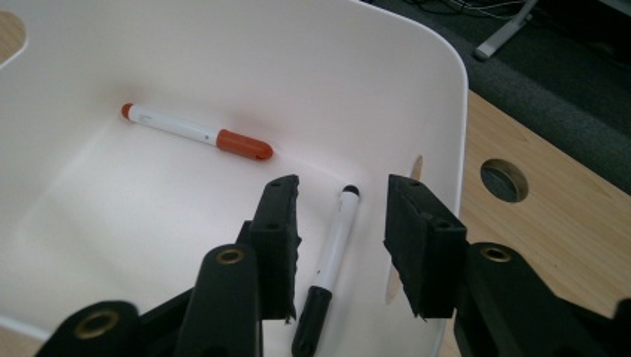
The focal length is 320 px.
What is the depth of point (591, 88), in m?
1.496
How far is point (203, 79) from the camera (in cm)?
25.2
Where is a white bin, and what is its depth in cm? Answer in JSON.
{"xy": [329, 78], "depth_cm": 21.5}
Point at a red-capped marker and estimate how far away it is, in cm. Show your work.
Pixel: (231, 142)
Edge pixels: (122, 108), (271, 154)
Apparent size = sqrt((271 - 122)**2 + (154 - 108)**2) = 156 px
True size ~ 13.4 cm
Distance = focal length * true size / apparent size = 320 * 13.4 / 156 = 27.5 cm
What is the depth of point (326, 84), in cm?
21.9
